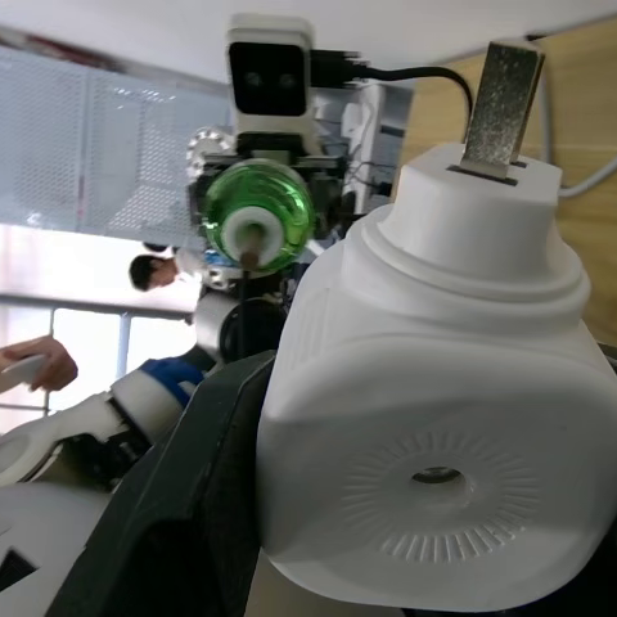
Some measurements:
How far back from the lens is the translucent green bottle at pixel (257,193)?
It's about 24.4 cm away.
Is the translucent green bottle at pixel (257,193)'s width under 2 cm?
No.
